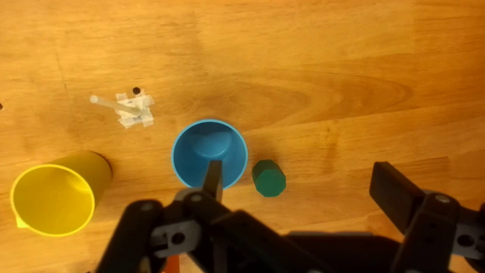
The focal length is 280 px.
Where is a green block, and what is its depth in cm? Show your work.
Pixel: (269, 180)
Opposite edges: (267, 159), (271, 196)
Size in pixels = √((271 - 267)² + (196 - 159)²) = 37 px
True size ≈ 4.8 cm
Distance from the camera = focal length × true size / size in pixels = 280 × 4.8 / 37 = 36.3 cm
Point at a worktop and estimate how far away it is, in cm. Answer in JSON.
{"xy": [359, 94], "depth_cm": 36.9}
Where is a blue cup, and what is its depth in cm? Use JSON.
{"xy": [202, 147], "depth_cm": 36.3}
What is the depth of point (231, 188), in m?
0.382
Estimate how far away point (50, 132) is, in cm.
34.0
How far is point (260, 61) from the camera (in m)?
0.346
